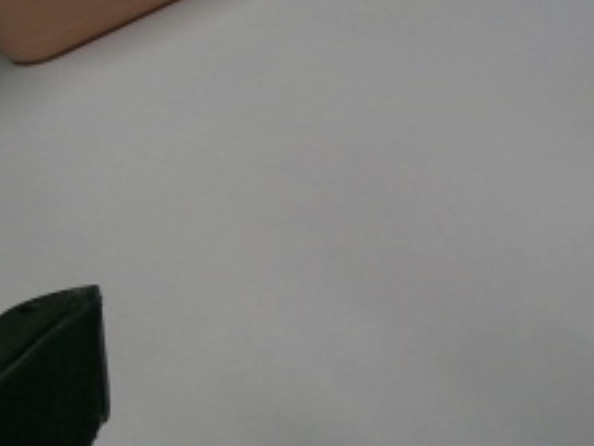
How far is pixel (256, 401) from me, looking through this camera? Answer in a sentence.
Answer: It's 18.8 cm away.
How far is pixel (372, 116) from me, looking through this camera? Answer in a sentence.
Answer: It's 29.3 cm away.
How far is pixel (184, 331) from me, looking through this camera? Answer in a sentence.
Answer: It's 21.8 cm away.
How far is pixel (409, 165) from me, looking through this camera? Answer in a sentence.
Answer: It's 25.9 cm away.
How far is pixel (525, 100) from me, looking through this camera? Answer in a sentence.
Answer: It's 27.4 cm away.
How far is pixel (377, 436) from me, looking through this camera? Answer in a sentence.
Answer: It's 16.9 cm away.
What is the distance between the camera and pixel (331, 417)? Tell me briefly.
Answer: Around 17.8 cm.
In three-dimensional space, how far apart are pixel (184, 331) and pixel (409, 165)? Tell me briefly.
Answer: Close to 12.0 cm.
